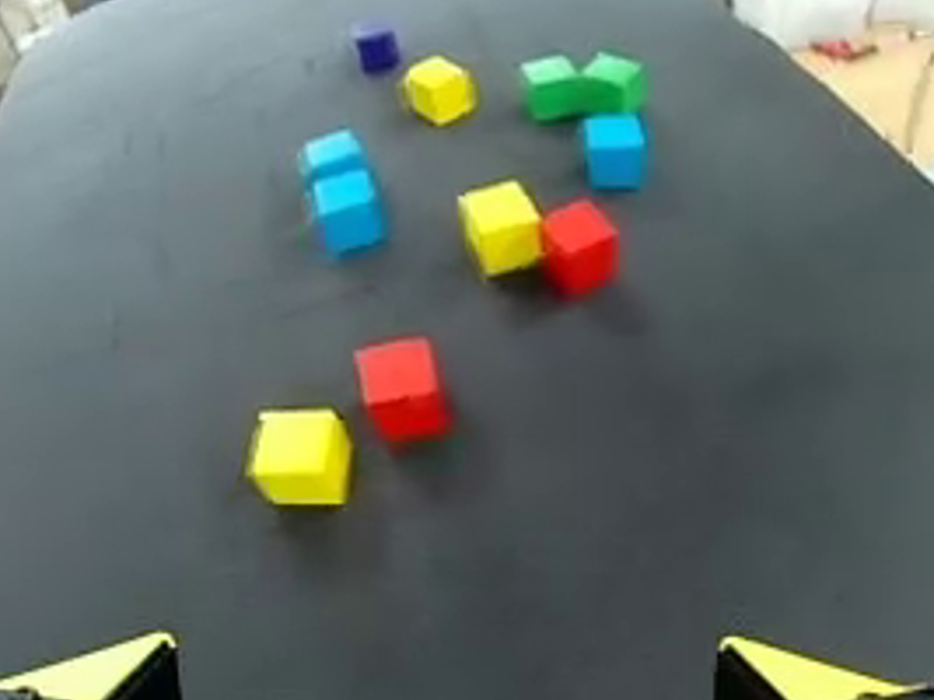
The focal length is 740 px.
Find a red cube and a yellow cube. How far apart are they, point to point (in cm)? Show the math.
Red cube: pixel (397, 372), depth ≈ 31.6 cm
Yellow cube: pixel (306, 449), depth ≈ 30.1 cm
Offset across the image ≈ 4.9 cm
Depth offset = 31.6 - 30.1 = 1.5 cm
Distance = √(offset across the image² + depth offset²) = √(4.9² + 1.5²) = 5.1 cm
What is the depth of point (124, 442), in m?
0.356
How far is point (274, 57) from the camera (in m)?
0.579
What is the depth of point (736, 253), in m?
0.364
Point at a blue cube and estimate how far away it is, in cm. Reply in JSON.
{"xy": [613, 145], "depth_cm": 38.5}
